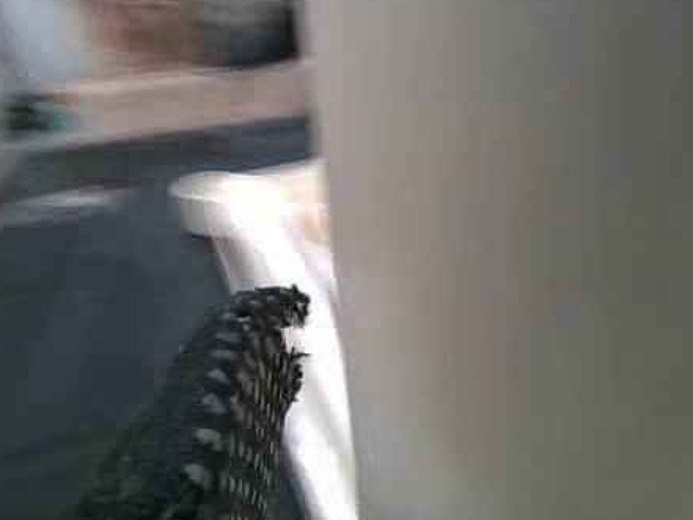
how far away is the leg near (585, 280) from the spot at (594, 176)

0.8 cm

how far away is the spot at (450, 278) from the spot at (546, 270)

0.8 cm

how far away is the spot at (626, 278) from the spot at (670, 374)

1.0 cm

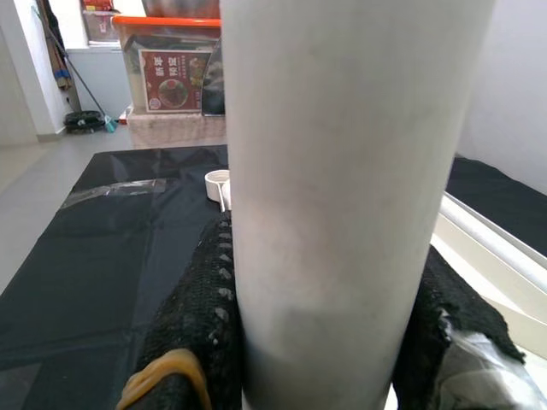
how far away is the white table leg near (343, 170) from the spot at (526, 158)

71.5 cm

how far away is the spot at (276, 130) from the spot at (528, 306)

39.2 cm

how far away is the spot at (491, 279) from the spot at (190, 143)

88.5 cm

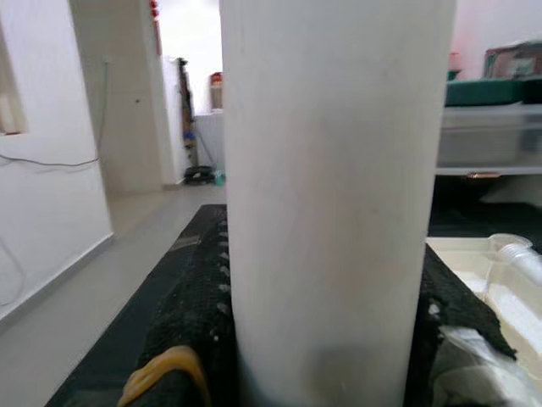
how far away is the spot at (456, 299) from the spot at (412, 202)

2.0 cm

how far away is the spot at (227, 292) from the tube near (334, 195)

2.6 cm

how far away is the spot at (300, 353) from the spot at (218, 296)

1.7 cm

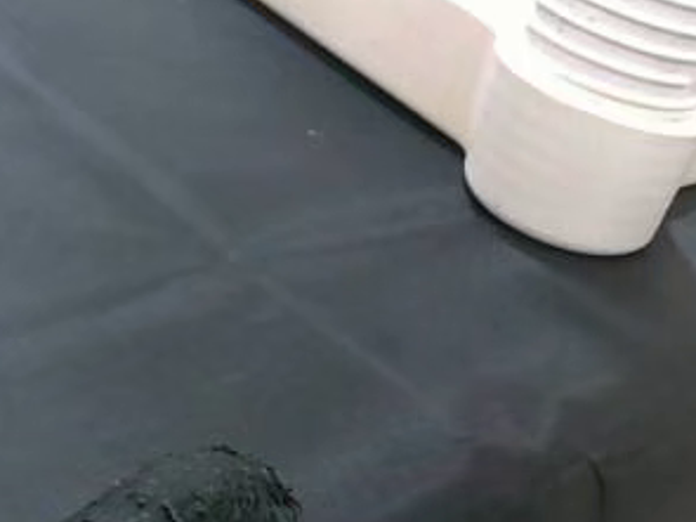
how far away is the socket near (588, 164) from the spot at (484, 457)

8.9 cm

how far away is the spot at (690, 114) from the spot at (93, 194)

14.0 cm

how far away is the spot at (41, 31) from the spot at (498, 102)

12.2 cm

